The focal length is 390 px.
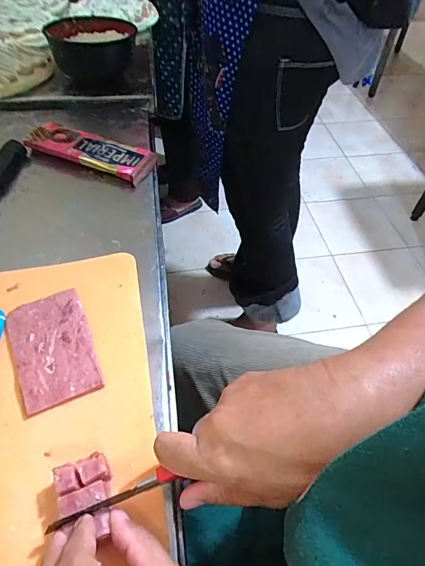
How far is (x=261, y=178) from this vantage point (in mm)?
764

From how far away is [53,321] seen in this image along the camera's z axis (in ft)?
1.17

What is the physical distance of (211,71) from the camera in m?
0.61

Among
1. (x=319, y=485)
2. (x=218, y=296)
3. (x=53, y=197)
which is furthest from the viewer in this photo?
(x=218, y=296)

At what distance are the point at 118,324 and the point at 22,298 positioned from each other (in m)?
0.10

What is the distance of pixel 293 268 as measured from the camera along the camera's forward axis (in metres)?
0.97

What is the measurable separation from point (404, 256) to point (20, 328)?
1.39 m

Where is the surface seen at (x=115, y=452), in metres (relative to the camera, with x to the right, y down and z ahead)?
(-0.072, 0.126, 0.292)

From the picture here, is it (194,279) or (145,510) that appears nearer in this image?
(145,510)

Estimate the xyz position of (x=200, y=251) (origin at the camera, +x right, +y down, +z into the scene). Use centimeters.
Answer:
(-4.4, -11.2, 138.6)

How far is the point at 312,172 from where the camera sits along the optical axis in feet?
5.54

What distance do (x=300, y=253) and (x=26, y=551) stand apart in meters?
1.26

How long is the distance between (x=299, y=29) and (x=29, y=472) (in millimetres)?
593

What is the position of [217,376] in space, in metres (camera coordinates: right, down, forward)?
(0.006, 0.121, 0.508)

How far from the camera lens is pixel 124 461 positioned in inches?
11.32

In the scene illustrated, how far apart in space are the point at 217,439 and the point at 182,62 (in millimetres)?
1058

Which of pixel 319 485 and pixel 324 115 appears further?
pixel 324 115

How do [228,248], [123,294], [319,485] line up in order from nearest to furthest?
[319,485]
[123,294]
[228,248]

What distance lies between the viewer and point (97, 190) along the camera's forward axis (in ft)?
1.63

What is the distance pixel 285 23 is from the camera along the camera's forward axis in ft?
1.72

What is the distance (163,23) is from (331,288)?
923 millimetres

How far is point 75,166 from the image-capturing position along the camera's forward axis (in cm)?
52.0

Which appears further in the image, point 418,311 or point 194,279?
point 194,279
